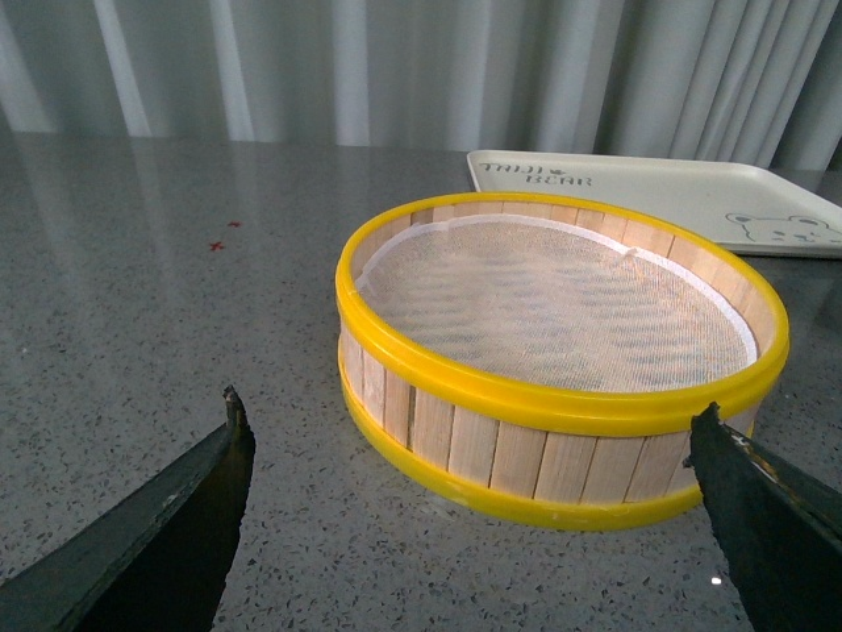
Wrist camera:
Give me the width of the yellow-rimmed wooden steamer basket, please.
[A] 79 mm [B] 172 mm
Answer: B
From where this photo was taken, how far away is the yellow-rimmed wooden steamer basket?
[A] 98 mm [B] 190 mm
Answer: B
